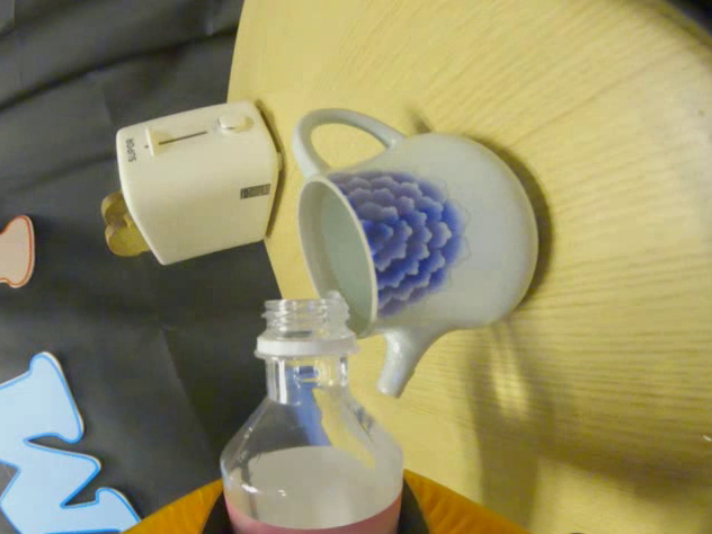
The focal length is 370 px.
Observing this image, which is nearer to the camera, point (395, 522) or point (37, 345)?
point (395, 522)

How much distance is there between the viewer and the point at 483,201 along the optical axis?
114 mm

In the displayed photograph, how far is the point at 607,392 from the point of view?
0.352 ft

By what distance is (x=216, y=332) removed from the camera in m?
0.510

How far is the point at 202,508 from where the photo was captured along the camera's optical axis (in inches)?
3.47

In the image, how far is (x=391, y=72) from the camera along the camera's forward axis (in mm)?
166

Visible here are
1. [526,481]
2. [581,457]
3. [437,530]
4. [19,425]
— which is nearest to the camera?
[437,530]

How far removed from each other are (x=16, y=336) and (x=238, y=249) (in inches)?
16.24

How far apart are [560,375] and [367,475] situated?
9.5 cm

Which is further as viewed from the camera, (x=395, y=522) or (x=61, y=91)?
(x=61, y=91)

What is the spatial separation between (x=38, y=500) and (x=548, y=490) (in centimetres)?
72.0

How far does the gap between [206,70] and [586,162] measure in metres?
0.550

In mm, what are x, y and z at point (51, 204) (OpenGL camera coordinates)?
(-422, 126, -372)

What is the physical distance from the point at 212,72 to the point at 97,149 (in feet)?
0.711

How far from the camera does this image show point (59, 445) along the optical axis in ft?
1.148

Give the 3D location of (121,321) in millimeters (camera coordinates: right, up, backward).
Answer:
(-351, -82, -452)

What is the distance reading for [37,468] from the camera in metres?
0.318

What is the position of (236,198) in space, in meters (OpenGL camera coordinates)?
(-0.127, 0.088, -0.371)

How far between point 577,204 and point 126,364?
1.853 feet

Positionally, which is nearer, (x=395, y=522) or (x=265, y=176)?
(x=395, y=522)

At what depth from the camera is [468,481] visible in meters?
0.201

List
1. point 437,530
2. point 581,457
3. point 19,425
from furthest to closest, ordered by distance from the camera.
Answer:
1. point 19,425
2. point 581,457
3. point 437,530

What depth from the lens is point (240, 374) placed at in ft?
1.661
